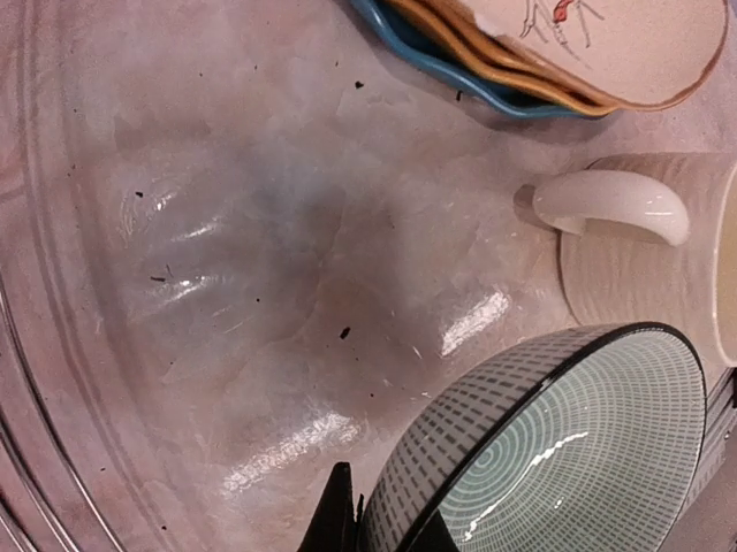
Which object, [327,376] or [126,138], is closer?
[126,138]

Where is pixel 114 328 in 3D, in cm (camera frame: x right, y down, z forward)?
(-9.8, 2.0, 13.5)

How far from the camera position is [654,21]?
120 mm

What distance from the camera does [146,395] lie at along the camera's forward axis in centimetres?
14.1

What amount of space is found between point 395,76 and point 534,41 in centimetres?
6.2

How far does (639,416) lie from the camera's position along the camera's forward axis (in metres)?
0.10

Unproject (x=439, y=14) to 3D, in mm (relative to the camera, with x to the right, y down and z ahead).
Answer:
(23, -87, 114)

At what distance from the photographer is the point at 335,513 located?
7.0 centimetres

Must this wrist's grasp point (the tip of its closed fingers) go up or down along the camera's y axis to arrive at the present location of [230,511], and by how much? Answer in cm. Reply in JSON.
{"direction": "down", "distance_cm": 5.5}

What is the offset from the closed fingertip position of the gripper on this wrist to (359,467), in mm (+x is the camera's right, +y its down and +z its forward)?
(-6, 35, 75)

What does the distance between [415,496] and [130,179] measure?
0.14 m

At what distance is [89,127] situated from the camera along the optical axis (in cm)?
12.3

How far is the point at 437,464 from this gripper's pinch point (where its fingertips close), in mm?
35

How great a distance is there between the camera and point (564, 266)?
180mm

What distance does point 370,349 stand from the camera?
164 millimetres

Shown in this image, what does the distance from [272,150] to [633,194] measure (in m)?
0.13

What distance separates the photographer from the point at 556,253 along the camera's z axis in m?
0.19

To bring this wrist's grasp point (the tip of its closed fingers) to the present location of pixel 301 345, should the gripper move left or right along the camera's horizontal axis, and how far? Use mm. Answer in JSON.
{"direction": "left", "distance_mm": 28}

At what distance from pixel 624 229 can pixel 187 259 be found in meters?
0.17

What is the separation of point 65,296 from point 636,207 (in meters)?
0.21

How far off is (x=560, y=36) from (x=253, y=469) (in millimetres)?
208

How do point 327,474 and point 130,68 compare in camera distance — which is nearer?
point 130,68

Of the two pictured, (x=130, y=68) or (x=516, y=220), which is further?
(x=516, y=220)

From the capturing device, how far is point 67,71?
0.12 metres

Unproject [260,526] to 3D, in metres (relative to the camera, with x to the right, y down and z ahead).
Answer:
(-0.050, 0.116, 0.160)
